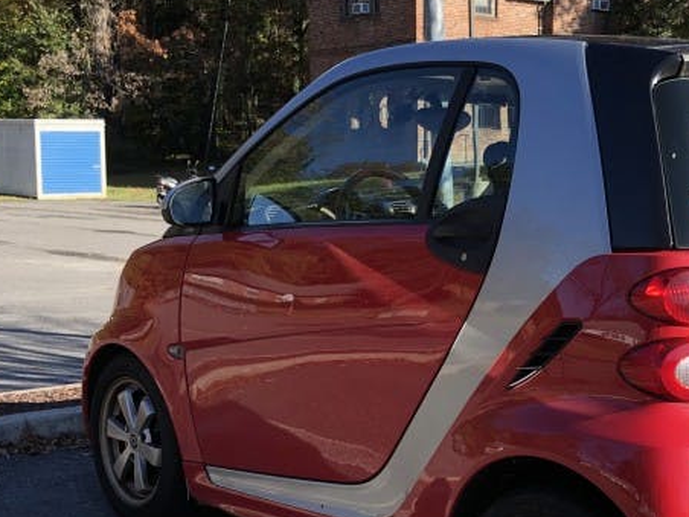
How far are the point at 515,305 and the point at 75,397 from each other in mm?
4727

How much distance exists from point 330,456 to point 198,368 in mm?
867

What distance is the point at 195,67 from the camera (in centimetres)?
5194

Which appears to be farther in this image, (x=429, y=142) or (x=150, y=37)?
(x=150, y=37)

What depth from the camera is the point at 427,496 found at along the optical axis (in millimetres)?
3371

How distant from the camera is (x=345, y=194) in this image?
3933 mm

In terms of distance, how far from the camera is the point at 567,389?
295 cm

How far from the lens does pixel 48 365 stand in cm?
877

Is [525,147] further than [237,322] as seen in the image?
No

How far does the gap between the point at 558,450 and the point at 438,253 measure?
2.50 feet

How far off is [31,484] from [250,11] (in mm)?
48042

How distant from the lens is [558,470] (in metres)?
2.97

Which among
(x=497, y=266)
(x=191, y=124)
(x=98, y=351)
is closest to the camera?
(x=497, y=266)

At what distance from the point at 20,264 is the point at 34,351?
7.11 meters

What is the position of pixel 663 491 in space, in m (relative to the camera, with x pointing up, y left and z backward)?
(-0.55, -0.75, -2.68)

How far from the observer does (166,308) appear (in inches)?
185

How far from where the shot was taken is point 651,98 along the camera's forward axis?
305cm

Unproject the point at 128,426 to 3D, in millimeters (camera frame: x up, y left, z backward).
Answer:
(-711, 903, -5048)

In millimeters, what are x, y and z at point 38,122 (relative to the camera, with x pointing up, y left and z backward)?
(4194, 9466, -38324)

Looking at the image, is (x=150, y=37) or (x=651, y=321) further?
(x=150, y=37)

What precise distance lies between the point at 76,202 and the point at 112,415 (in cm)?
3212

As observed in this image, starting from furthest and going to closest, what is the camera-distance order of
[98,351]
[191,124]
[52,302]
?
[191,124]
[52,302]
[98,351]

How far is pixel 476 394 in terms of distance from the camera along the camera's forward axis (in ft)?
10.5
